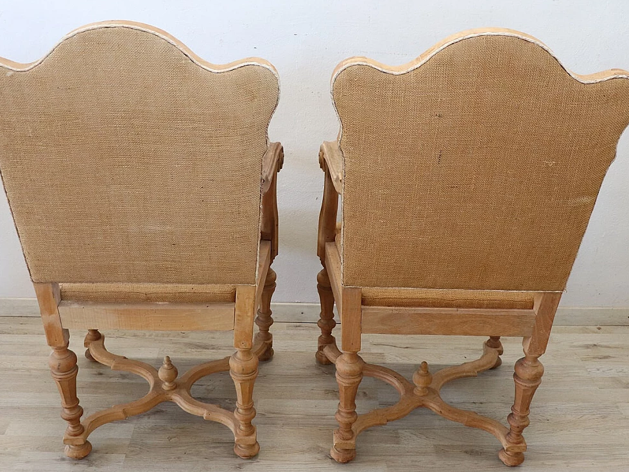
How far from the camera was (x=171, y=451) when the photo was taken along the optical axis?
162 centimetres

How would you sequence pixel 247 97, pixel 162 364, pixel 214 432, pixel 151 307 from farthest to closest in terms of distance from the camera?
1. pixel 162 364
2. pixel 214 432
3. pixel 151 307
4. pixel 247 97

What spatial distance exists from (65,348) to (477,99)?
111 cm

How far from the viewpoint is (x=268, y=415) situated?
177 cm

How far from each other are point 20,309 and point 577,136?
1.97 metres

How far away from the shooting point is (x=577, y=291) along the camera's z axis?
2.27m

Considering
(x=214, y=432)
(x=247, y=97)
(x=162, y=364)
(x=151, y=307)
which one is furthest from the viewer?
(x=162, y=364)

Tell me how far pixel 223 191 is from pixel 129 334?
1118 mm

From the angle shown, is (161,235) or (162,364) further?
(162,364)

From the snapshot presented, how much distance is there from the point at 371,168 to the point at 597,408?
3.83 ft

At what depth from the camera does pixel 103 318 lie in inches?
56.0

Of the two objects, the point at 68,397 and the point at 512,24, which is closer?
the point at 68,397

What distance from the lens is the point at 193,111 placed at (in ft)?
3.78

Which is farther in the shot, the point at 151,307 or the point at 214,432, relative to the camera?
the point at 214,432

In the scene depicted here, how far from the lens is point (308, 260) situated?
2.18 metres

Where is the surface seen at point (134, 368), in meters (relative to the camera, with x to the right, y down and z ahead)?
(-0.55, 0.41, 1.84)

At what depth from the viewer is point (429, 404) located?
1.74 m

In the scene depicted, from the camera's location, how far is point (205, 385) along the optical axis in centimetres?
189

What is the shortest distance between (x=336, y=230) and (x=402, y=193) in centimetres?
50

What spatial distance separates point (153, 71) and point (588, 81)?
804mm

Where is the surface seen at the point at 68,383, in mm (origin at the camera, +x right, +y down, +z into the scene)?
(-618, 370, 1504)

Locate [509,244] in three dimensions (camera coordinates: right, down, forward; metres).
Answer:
(0.42, 0.02, 1.31)

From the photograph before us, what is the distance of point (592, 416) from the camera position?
1.81 metres
